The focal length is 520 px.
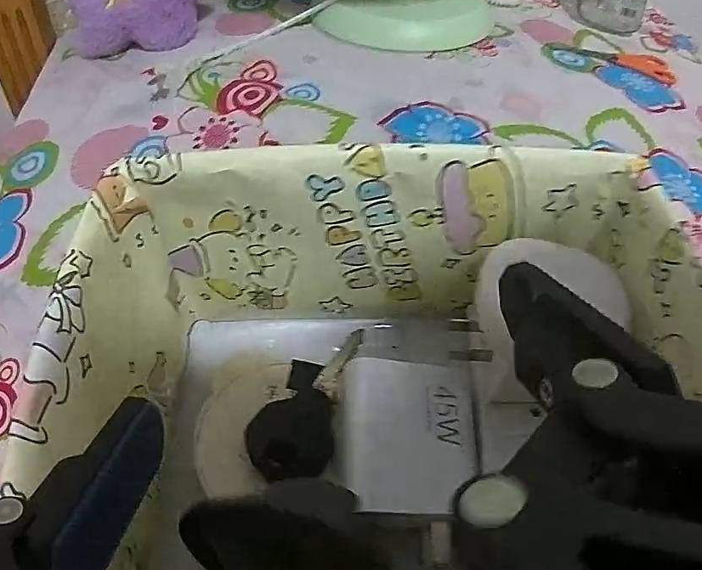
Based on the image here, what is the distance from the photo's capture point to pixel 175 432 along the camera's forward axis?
0.19m

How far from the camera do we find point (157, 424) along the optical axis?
0.359 feet

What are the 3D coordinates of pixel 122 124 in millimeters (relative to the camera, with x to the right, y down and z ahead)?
(-164, -113, 337)

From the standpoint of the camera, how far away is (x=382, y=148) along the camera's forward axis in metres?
0.16

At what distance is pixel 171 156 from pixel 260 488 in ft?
0.38

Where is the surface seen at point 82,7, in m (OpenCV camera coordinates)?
(-0.235, -0.239, 0.365)

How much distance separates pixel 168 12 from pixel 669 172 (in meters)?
0.42

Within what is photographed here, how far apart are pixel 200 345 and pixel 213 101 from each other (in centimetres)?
21.1

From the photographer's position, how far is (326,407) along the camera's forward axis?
0.18 metres

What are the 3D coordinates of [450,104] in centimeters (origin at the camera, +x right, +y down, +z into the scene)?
(7.0, -12.7, 34.8)

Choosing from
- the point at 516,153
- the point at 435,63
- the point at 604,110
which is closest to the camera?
the point at 516,153

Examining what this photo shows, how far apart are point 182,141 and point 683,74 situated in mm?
458

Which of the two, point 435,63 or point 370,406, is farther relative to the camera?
point 435,63

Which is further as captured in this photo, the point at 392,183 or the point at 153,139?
the point at 153,139

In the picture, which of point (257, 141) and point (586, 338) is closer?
point (586, 338)

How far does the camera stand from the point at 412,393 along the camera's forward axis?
176 mm

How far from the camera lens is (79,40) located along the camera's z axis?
0.39 meters

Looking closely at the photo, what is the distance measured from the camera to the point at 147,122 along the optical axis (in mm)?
337

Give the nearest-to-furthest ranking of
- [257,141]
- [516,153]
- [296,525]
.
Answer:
1. [296,525]
2. [516,153]
3. [257,141]

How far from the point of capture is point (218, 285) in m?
0.20

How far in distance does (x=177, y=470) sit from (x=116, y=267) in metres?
0.08

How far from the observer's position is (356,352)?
0.705 ft

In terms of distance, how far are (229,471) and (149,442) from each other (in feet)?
0.24
